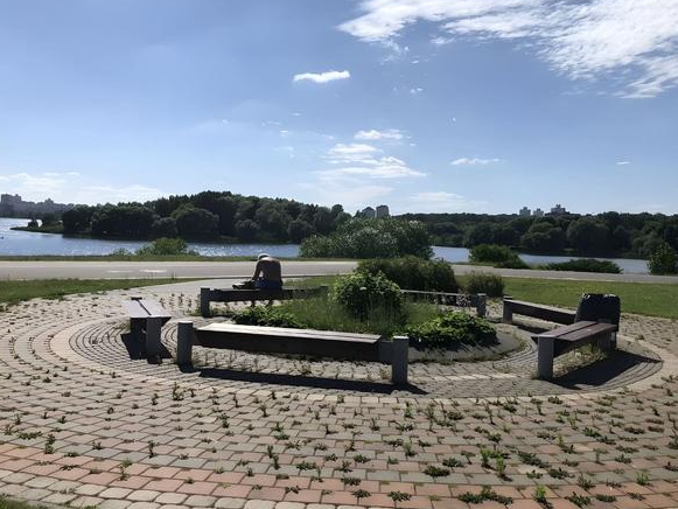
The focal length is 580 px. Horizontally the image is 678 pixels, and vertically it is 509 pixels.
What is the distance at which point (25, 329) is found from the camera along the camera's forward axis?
9.05m

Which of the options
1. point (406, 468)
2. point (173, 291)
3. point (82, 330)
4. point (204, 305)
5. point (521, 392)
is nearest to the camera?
point (406, 468)

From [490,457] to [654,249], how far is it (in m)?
33.2

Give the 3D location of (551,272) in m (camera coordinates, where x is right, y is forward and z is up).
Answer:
(10.39, 28.54, -0.89)

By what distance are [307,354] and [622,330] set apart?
6572mm

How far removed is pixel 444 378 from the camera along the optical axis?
684 cm

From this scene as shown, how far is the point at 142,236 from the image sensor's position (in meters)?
58.9

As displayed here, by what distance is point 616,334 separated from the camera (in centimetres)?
973

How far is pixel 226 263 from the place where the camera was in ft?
89.0

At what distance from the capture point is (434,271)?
14910mm

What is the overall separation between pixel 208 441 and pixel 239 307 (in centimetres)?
803

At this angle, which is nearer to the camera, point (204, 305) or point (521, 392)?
point (521, 392)

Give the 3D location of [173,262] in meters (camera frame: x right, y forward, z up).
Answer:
(-7.59, 26.55, -0.35)

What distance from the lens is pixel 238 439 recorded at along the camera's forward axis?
15.1 ft

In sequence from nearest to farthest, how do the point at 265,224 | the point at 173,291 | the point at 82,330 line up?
the point at 82,330 → the point at 173,291 → the point at 265,224

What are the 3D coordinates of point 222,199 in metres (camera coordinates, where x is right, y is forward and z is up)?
(-15.52, 77.18, 7.34)

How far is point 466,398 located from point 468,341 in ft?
9.41

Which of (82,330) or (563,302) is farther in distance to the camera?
(563,302)

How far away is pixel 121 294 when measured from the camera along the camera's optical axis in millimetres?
13944

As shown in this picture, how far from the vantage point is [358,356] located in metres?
6.75

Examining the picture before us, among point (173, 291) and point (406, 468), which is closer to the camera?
point (406, 468)

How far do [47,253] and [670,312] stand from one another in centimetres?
2735

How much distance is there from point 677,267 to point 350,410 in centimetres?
3034
